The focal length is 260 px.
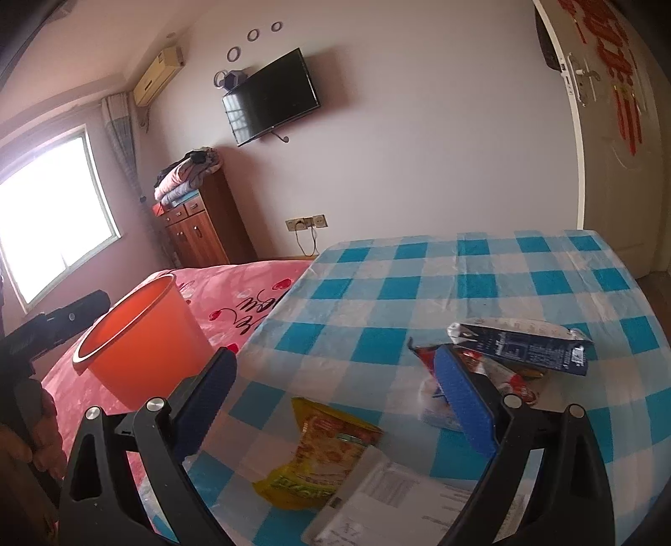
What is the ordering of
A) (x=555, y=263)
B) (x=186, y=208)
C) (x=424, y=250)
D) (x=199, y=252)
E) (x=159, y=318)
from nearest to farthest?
(x=159, y=318)
(x=555, y=263)
(x=424, y=250)
(x=186, y=208)
(x=199, y=252)

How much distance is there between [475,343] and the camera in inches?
7.97

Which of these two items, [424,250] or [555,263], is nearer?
[555,263]

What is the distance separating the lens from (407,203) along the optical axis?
1435 millimetres

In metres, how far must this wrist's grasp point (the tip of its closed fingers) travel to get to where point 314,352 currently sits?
0.192

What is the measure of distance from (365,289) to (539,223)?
134.7cm

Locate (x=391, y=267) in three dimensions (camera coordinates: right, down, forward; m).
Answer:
(0.088, -0.017, 0.425)

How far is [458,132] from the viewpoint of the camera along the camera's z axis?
1.076 meters

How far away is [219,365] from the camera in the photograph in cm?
9.4

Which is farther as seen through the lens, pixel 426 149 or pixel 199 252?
pixel 199 252

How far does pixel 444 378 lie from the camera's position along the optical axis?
0.099 meters

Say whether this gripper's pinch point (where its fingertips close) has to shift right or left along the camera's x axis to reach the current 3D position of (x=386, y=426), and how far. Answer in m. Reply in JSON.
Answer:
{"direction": "right", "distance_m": 0.042}

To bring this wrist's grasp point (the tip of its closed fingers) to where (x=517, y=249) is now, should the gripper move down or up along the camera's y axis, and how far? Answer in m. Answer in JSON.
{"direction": "up", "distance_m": 0.083}

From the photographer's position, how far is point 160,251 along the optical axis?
2333mm

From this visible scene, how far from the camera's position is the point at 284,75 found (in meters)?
1.154

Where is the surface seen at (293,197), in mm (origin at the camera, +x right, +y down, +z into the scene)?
(-312, -568, 1749)

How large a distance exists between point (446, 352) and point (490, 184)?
1.404 metres

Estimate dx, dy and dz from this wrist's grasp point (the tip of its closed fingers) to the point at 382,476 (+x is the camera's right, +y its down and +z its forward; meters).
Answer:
(0.031, 0.105, 0.014)

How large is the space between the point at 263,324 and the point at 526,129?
1434mm

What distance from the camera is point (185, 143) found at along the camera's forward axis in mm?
1873

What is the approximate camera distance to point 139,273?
2.122 metres

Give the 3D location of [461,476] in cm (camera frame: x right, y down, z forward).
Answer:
(9.4, 15.1, 13.6)

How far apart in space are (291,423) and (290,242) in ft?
6.080

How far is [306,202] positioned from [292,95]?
0.750 m

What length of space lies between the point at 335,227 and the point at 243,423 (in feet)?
5.225

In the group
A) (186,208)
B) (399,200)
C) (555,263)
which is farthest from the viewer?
(186,208)

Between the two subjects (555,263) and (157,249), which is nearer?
(555,263)
